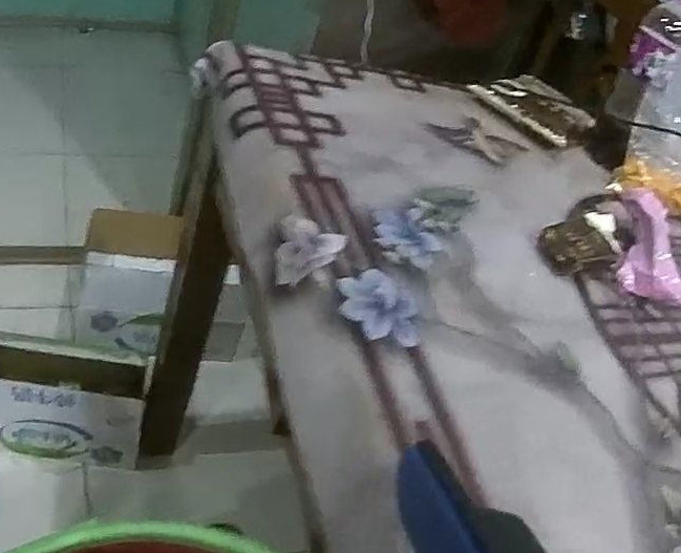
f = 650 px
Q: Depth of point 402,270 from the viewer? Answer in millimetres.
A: 458 millimetres
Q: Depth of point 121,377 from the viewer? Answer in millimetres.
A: 1013 millimetres
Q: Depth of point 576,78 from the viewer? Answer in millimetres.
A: 1240 millimetres
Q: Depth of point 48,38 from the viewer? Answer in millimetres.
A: 2145 millimetres
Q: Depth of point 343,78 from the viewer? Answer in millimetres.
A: 686 millimetres
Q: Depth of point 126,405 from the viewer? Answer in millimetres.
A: 958 millimetres
